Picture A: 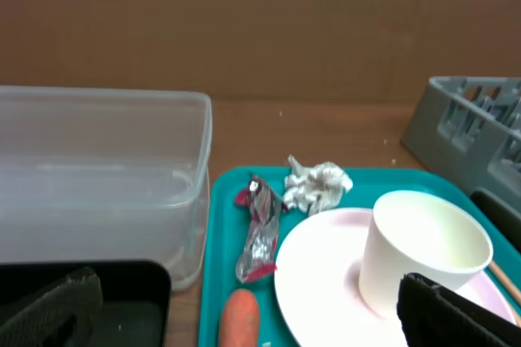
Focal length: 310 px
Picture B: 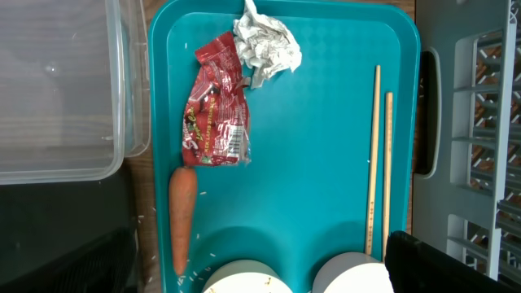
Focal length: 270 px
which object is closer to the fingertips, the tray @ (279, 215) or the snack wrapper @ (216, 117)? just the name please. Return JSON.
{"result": "snack wrapper"}
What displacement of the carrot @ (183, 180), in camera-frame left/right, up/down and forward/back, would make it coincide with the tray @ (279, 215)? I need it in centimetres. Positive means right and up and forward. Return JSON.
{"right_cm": 10.4, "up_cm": -5.0, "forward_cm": 4.9}
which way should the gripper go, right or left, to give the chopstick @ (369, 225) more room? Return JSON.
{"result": "left"}
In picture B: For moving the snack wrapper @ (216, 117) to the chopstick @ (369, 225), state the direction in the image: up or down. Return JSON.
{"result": "down"}
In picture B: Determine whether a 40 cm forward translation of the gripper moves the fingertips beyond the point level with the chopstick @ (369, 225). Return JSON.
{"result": true}
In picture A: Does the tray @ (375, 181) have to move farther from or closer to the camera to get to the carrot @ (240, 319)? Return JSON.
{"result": "closer"}
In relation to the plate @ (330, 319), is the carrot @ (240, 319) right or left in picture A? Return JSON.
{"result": "left"}
